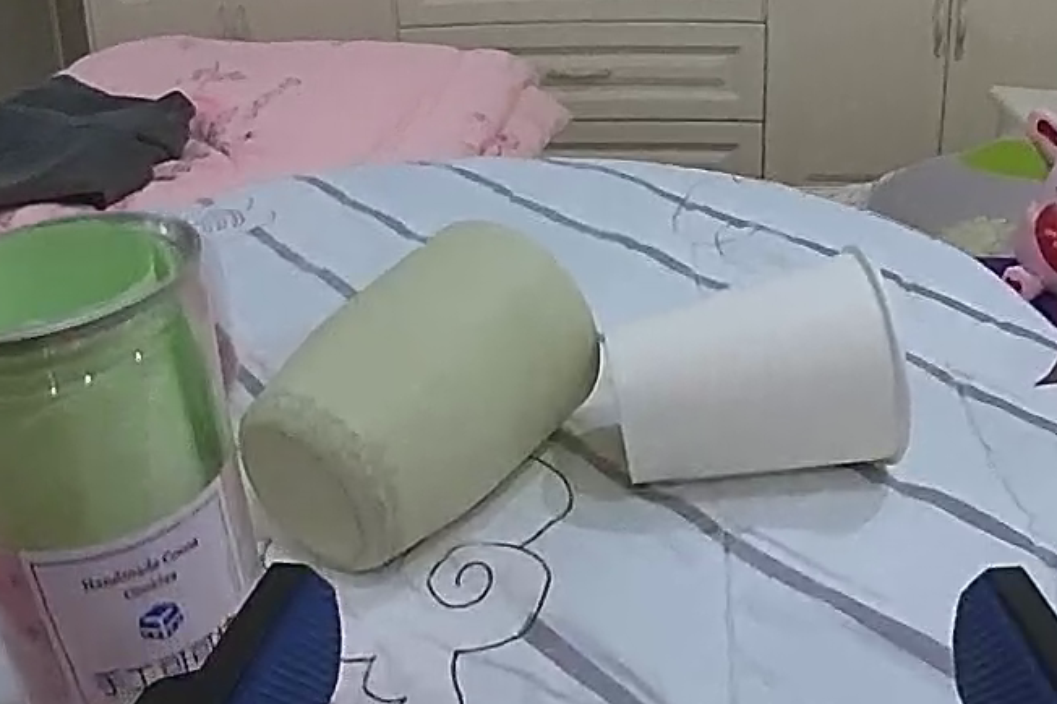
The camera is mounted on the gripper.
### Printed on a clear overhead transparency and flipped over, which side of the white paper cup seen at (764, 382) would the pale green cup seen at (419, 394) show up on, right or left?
Right

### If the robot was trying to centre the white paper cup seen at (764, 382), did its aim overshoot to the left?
Yes

